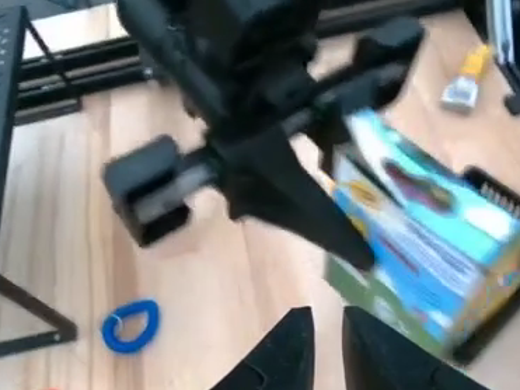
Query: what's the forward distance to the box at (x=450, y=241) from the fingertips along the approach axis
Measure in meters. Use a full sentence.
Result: Along where the gripper points, the separation between its tips and the box at (x=450, y=241) is 0.052 m.
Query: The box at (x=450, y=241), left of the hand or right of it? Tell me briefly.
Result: The box at (x=450, y=241) lies to the gripper's right.
